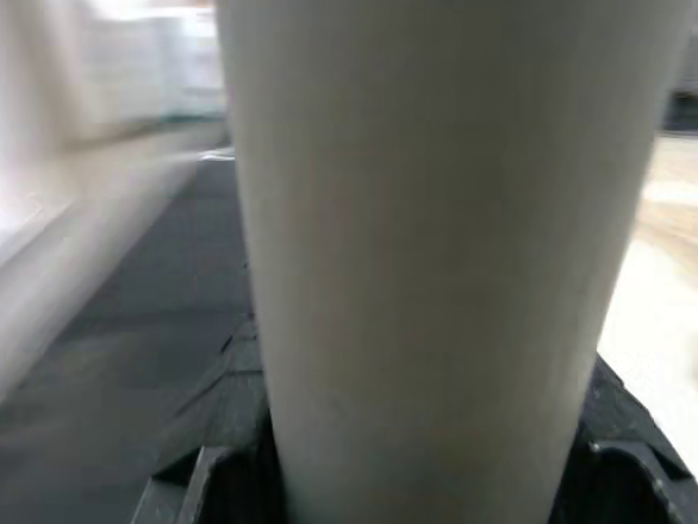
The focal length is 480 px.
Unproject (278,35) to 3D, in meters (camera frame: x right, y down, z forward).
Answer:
(-0.006, -0.020, 0.042)

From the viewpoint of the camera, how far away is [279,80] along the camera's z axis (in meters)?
0.044

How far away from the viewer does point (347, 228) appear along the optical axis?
0.048m

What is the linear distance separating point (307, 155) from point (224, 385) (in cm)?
3.7

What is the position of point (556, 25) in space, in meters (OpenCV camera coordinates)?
(0.017, -0.019, 0.038)

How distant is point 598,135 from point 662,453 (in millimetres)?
42

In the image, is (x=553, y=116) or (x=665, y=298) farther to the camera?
(x=665, y=298)

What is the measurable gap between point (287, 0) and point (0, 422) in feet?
0.969

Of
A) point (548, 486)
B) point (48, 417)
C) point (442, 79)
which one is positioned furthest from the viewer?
point (48, 417)

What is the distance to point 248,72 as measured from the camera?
0.046 m

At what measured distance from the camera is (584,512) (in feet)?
0.205

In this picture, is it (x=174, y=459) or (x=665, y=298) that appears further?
(x=665, y=298)

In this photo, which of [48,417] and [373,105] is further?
[48,417]

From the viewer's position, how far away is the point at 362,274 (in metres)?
0.050

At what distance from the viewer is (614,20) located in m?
0.039

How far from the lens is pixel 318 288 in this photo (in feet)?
0.171

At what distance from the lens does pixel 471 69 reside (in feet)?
0.131

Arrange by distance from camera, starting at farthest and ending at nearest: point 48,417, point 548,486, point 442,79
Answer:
point 48,417 → point 548,486 → point 442,79

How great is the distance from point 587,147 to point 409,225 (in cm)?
1.8

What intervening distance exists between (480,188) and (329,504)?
4.0cm

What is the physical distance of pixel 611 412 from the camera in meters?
0.064

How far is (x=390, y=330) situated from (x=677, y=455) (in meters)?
0.041

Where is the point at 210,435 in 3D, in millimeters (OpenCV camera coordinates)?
(-17, 21, 60)
